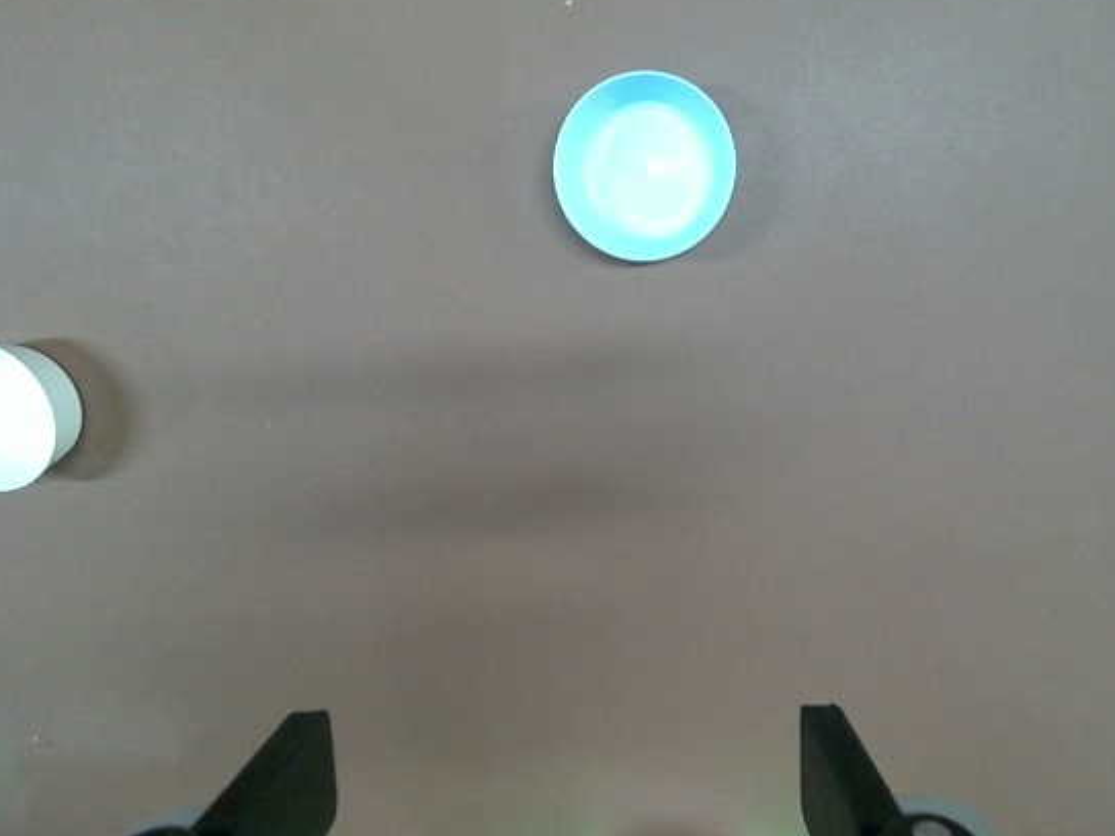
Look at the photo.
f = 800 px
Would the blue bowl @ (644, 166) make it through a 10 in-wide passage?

yes

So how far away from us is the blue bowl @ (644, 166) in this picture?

55.5 cm, roughly.

